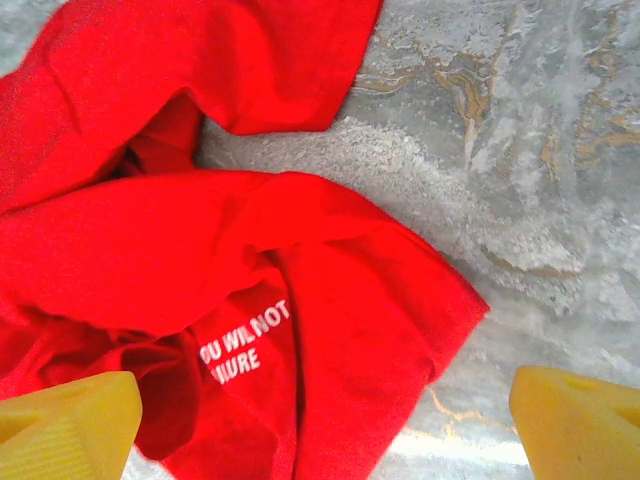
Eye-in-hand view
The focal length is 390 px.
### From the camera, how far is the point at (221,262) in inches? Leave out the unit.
7.4

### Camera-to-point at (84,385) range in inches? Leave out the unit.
3.3

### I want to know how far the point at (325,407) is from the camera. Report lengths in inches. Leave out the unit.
7.3

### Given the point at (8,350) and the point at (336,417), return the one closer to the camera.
point at (336,417)

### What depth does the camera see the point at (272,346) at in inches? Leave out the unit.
7.6

